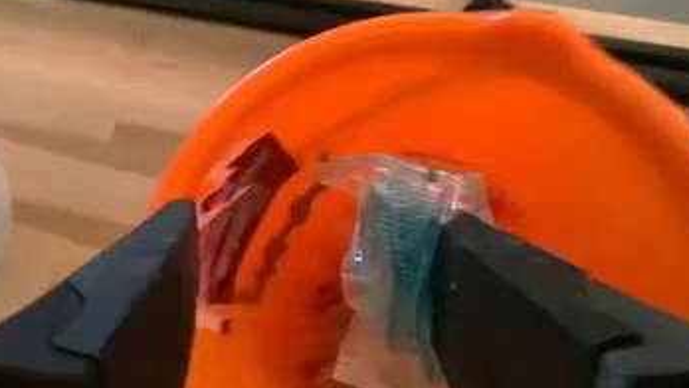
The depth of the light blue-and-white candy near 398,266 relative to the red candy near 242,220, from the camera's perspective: closer.
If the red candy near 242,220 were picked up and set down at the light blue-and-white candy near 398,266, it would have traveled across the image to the right.
